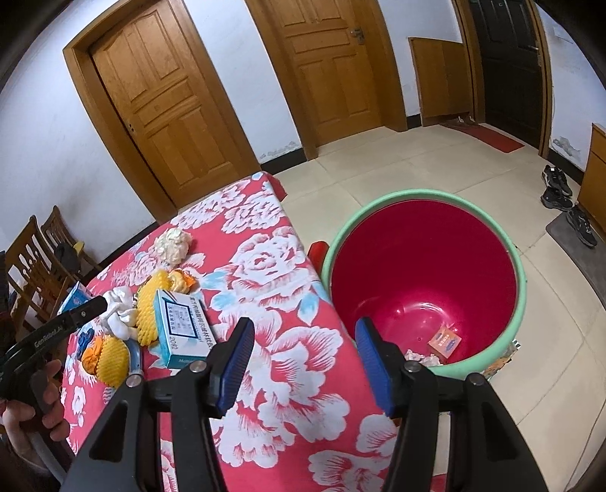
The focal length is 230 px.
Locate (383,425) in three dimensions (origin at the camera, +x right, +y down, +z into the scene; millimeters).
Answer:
(52, 105, 117)

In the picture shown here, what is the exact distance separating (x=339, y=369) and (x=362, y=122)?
7.168ft

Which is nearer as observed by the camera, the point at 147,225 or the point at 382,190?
the point at 382,190

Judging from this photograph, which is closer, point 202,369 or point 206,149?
point 202,369

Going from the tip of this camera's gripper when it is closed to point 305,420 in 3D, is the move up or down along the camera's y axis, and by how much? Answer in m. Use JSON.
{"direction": "down", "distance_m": 0.073}

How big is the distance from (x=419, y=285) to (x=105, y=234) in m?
2.347

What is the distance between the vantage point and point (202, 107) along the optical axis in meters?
1.354

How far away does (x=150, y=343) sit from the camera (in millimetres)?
224

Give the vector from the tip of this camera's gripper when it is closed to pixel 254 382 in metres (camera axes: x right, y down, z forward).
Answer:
(-0.040, 0.059, 0.037)

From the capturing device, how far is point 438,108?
1541mm

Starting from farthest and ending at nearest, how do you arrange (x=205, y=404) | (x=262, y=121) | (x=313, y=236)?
(x=262, y=121) > (x=313, y=236) > (x=205, y=404)

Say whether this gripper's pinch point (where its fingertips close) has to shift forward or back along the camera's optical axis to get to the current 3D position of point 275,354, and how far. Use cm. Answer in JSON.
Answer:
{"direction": "forward", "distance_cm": 4.9}

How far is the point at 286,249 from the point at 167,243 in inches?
6.99

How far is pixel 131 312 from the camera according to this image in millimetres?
217

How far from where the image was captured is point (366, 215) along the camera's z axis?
30.2 centimetres

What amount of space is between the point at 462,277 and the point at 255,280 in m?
0.319

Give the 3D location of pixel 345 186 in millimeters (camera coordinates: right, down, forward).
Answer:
(249, -460, 1321)

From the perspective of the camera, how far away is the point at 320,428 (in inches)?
5.07

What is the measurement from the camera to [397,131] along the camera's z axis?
1.709m

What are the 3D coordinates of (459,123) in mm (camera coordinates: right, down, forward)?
(1485, -1325, 1542)

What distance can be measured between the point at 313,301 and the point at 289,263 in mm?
56

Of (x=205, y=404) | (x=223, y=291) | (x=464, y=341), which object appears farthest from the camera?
(x=464, y=341)

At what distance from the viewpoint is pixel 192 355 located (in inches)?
6.31

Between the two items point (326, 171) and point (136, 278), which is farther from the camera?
point (326, 171)

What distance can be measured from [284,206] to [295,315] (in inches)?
48.77

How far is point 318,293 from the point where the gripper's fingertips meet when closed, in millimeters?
77

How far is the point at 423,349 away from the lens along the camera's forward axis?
14.37 inches
